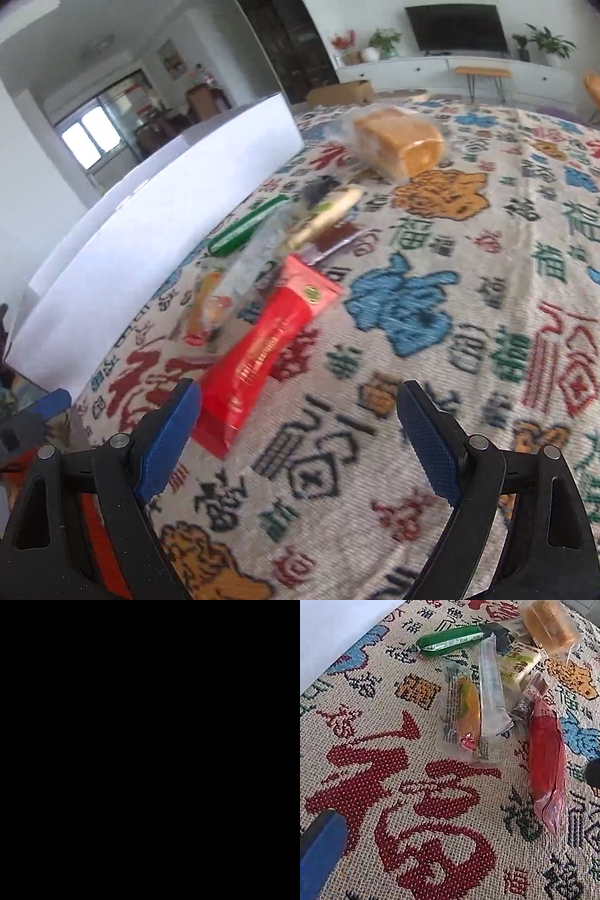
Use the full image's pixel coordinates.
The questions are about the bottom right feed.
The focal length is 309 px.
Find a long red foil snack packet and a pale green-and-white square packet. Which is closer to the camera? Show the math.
Long red foil snack packet: pixel (548, 760), depth ~ 23.1 cm
Pale green-and-white square packet: pixel (520, 665), depth ~ 33.3 cm
Compare the depths: 23.1 < 33.3
Closer to the camera: long red foil snack packet
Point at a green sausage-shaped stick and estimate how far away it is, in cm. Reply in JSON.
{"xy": [453, 640], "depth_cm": 30.5}
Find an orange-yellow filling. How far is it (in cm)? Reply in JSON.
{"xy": [463, 710], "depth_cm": 24.1}
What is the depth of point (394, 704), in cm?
23.9
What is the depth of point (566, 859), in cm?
21.2
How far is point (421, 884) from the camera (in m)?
0.156
